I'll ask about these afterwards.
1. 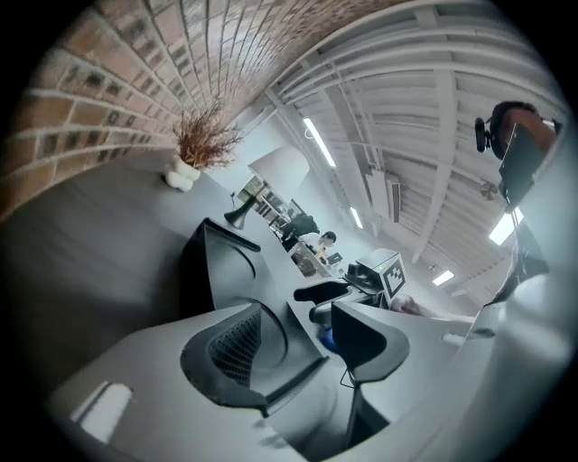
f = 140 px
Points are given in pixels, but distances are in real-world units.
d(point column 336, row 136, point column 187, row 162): 9.8 feet
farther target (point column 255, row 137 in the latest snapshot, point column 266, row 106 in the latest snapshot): point column 255, row 137 in the latest snapshot
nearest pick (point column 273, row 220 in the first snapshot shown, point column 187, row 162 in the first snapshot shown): point column 187, row 162 in the first snapshot shown
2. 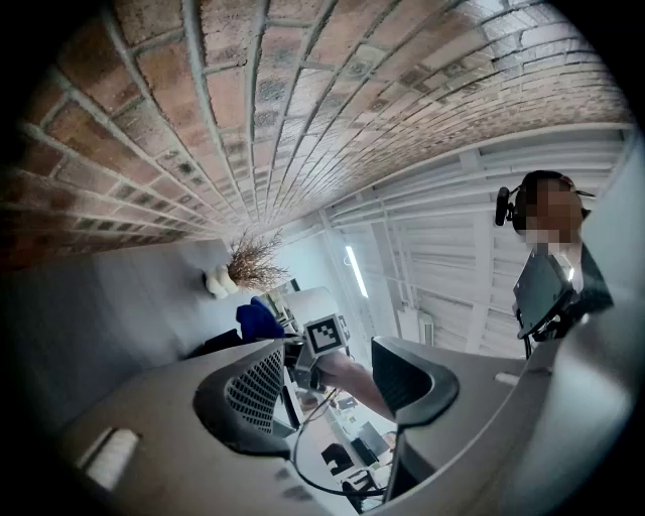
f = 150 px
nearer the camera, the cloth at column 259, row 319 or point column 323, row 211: the cloth at column 259, row 319
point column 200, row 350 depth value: 0.8 feet
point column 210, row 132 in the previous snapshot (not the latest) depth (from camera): 0.9 feet
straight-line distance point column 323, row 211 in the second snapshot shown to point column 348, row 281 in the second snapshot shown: 5.9 feet
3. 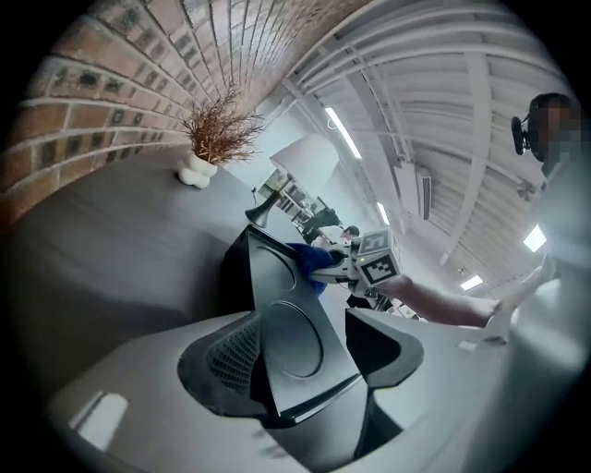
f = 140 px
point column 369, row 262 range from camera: 0.7 feet
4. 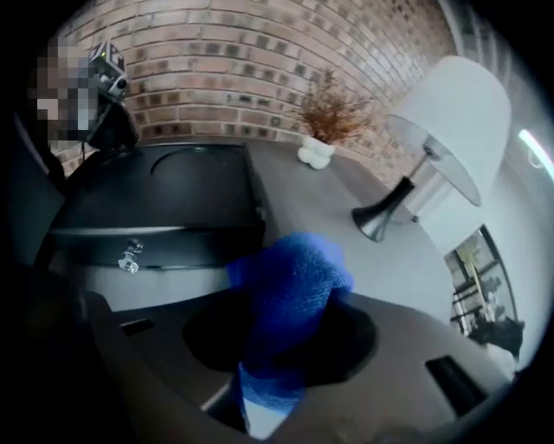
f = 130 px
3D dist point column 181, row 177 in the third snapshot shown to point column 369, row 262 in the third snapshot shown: 1.5 feet
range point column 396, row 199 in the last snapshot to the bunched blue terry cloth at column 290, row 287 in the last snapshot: 0.9 feet
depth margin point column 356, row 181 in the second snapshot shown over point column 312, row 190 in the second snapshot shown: 0.7 feet
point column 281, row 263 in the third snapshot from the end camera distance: 11.7 feet
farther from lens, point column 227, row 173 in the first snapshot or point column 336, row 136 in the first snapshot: point column 227, row 173 in the first snapshot
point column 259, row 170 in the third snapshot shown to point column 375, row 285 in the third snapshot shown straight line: 11.5 feet
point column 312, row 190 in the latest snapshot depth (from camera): 1.0 feet
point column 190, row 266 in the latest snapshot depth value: 0.4 feet
